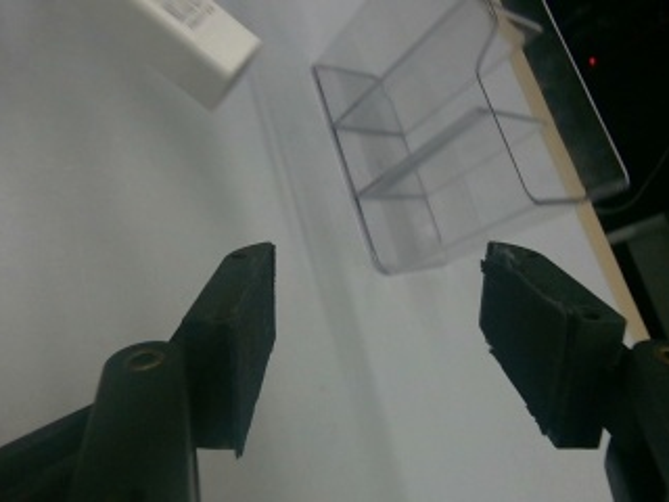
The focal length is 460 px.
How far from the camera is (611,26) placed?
5.955ft

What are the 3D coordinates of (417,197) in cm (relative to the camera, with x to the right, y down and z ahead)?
(3.7, -2.4, 20.3)

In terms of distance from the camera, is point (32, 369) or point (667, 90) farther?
point (667, 90)

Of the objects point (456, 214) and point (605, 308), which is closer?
point (605, 308)

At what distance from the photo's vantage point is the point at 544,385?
0.251ft

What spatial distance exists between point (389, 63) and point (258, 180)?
0.082m

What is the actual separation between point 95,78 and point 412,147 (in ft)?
0.441

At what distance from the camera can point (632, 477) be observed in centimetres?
6.2

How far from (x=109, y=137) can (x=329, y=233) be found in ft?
0.335

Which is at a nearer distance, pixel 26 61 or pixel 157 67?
pixel 157 67

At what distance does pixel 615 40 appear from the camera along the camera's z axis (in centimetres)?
181.9

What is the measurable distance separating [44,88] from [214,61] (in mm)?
91

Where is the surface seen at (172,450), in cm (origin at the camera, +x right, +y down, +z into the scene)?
(-1.8, 2.2, 4.9)

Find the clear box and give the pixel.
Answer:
(460, 134)

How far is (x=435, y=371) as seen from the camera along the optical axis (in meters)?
0.226

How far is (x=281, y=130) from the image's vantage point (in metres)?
0.227

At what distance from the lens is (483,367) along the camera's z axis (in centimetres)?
24.7

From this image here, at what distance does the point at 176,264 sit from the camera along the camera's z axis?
172 millimetres
